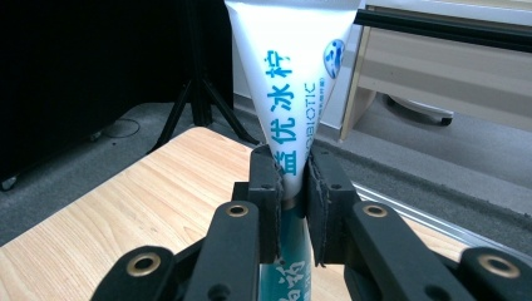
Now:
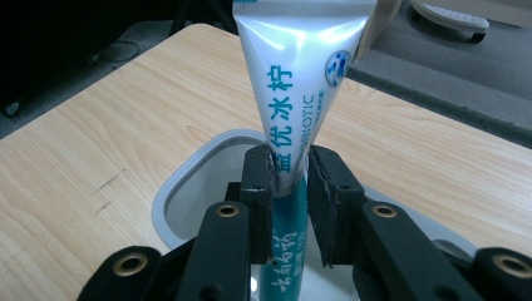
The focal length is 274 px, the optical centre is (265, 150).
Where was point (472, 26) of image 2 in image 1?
[440, 112]
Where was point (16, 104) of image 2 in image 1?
[14, 178]
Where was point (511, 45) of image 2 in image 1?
[476, 128]
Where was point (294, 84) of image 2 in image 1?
moved
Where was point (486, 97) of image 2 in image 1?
[461, 175]
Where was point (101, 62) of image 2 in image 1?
[102, 138]
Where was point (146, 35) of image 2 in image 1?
[147, 114]
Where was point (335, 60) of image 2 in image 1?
moved
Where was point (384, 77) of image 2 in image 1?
[367, 156]
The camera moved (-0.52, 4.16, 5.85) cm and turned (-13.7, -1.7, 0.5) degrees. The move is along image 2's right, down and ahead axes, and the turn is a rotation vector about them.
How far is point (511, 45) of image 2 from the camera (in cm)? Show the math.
Same point in image 1: (476, 128)
Lens distortion: small
Corrected for the turn = (476, 128) rotated by (13.7, 1.7, -0.5) degrees = (500, 56)
Shift in x = 500 - 511 = -11 px
Pixels from centre = 500 - 265 = 235 px
Depth = (focal length * move right - pixels from centre * move ahead) / shift = (274 * (-0.52) - 235 * 5.85) / (-11) = (-142.48 - 1374.75) / (-11) = -1517.23 / (-11) = 137.9 cm
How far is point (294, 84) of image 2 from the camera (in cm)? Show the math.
Same point in image 1: it moved, so can't triangulate
Estimated depth ≈ 8.0 cm
